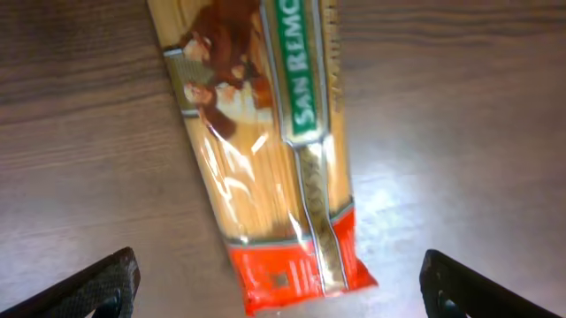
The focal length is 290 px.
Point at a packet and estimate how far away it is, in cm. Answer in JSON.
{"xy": [250, 49], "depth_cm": 12.0}
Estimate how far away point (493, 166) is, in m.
0.199
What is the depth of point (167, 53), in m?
0.127
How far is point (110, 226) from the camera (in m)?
0.183
